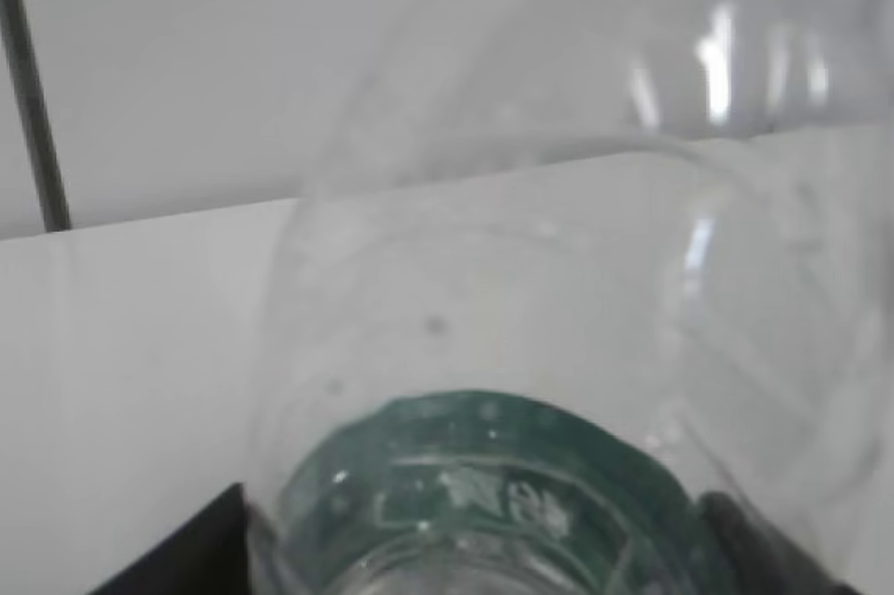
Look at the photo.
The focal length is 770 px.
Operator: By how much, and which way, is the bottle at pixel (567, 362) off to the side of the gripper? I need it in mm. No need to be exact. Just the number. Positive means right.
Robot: 29
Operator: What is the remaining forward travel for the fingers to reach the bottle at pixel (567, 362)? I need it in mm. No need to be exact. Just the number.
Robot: 139
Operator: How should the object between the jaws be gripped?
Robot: Gently, without squeezing hard
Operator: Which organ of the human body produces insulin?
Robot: The pancreas
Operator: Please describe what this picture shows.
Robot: A clear, rounded, bottle-like object with a dark green band is seen close up between dark gripper jaws, in front of a white surface.
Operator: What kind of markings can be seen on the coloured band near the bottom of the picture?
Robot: Pale, letter-like markings
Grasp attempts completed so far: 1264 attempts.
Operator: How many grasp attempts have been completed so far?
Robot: 1264 attempts
